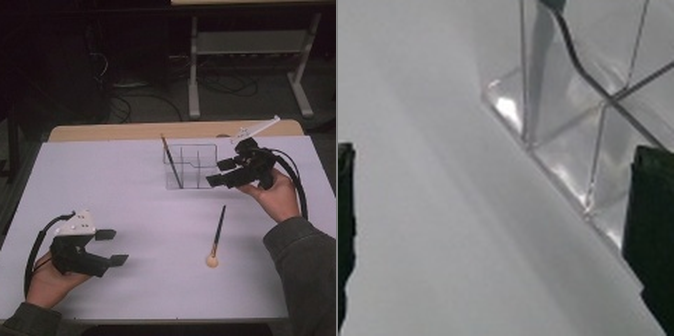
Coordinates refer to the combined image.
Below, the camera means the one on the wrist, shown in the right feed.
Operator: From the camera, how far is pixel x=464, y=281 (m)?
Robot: 0.226 metres from the camera.
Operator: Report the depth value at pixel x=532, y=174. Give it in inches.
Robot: Pixel x=532, y=174 sits about 9.8 inches away.
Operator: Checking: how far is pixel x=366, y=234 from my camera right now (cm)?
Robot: 23.8 centimetres.
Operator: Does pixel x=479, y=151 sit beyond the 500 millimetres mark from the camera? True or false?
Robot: false
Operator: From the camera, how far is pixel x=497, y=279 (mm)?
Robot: 226 millimetres or so.
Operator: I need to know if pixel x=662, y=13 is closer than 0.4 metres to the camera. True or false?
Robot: true
